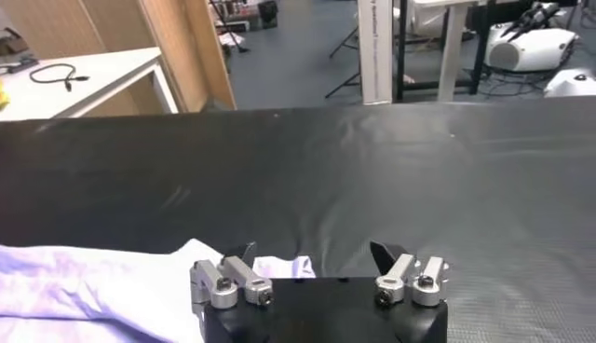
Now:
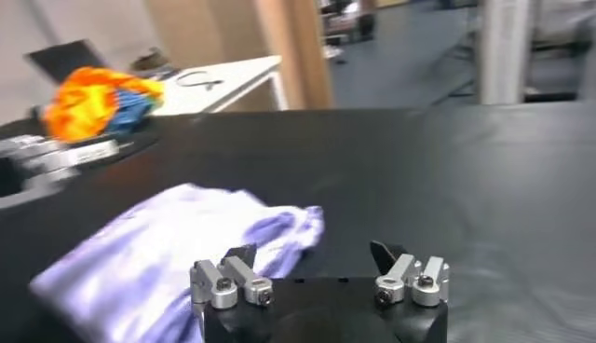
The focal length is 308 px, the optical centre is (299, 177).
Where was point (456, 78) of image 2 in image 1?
[351, 68]
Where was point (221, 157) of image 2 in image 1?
[66, 176]
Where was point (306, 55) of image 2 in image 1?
[202, 43]
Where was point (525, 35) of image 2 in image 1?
[391, 34]
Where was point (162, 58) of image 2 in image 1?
[21, 42]
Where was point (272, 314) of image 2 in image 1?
on the gripper
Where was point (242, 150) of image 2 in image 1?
[94, 165]
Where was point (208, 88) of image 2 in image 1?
[69, 85]
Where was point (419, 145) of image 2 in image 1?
[275, 152]
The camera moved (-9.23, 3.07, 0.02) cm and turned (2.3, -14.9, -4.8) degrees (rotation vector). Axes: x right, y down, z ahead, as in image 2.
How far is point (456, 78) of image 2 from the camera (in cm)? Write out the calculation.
Match in image 1: (351, 68)
Lens distortion: small
With the camera's turn undone = (351, 68) rotated by (-2.3, 14.9, 4.8) degrees = (447, 82)
Shift in x = 447 - 456 = -9 px, too small to triangulate
Estimated depth ≈ 264.8 cm
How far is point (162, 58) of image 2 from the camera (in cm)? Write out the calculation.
Match in image 1: (21, 42)
Lens distortion: small
With the camera's turn undone = (21, 42) rotated by (-2.3, 14.9, 4.8) degrees = (153, 61)
Shift in x = 153 - 162 = -9 px, too small to triangulate
Estimated depth ≈ 337.2 cm
